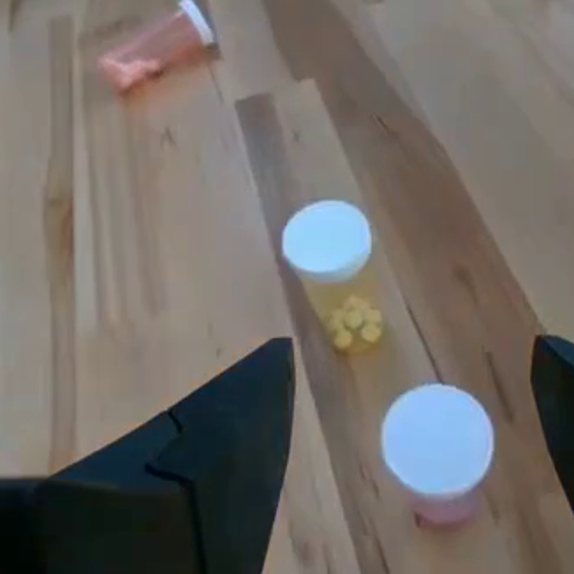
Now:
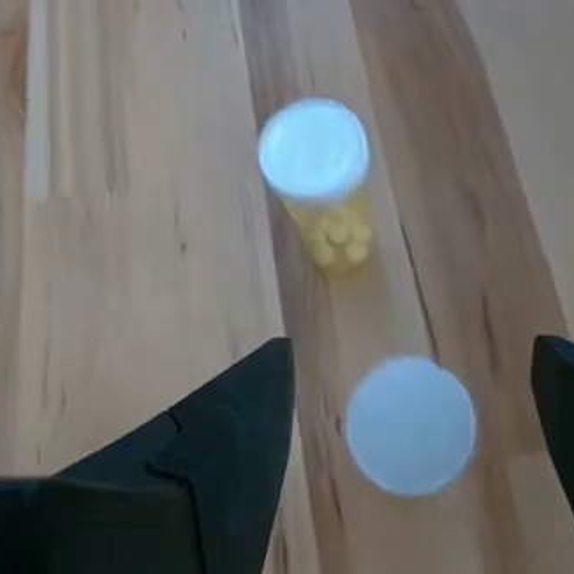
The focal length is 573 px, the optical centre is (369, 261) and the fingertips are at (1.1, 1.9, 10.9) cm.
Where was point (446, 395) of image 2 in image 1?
[462, 407]
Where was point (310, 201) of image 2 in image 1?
[327, 276]
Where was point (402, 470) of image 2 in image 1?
[434, 473]
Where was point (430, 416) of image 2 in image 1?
[451, 426]
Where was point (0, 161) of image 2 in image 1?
[54, 305]
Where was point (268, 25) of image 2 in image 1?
[273, 165]
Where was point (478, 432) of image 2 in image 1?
[500, 463]
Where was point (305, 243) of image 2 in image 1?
[325, 331]
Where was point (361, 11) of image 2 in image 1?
[349, 144]
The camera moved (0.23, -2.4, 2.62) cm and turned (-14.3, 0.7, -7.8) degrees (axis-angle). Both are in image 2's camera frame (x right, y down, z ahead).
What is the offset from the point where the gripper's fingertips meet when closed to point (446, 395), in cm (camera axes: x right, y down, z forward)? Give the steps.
In image 1: (462, 407)
Lens distortion: small
With the camera's turn undone = (462, 407) rotated by (14.3, -0.7, 7.8) degrees = (441, 272)
Parallax in y = 272 - 395 = -123 px
Pixels from centre = 272 - 261 = 11 px
Depth = (focal length · move down - pixels from centre · move ahead) / parallax = (573 · (-2.4) - 11 · 2.62) / (-123) = (-1375.2 - 28.82) / (-123) = -1404.02 / (-123) = 11.4 cm
Right of the camera = (x - centre x) · depth / focal length = (446 - 369) · 11.4 / 573 = 1.5 cm
Down from the camera = (y - centre y) · depth / focal length = (395 - 261) · 11.4 / 573 = 2.7 cm
From the fingertips = (right, down, depth) - fingertips = (1.5, 2.7, 11.4) - (1.1, 1.9, 10.9) = (0.4, 0.8, 0.5) cm
Between the fingers? yes
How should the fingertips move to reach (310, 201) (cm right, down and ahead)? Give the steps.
In image 1: (327, 276)
Lens distortion: small
With the camera's turn undone = (327, 276) rotated by (14.3, -0.7, 7.8) degrees = (327, 125)
Parallax in y = 125 - 201 = -76 px
Pixels from centre = 125 - 261 = -136 px
Depth = (focal length · move down - pixels from centre · move ahead) / parallax = (573 · (-2.4) - (-136) · 2.62) / (-76) = (-1375.2 - (-356.32)) / (-76) = -1018.88 / (-76) = 13.4 cm
Right of the camera = (x - centre x) · depth / focal length = (310 - 369) · 13.4 / 573 = -1.4 cm
Down from the camera = (y - centre y) · depth / focal length = (201 - 261) · 13.4 / 573 = -1.4 cm
From the fingertips = (right, down, depth) - fingertips = (-1.4, -1.4, 13.4) - (1.1, 1.9, 10.9) = (-2.5, -3.3, 2.5) cm
Between the fingers? no
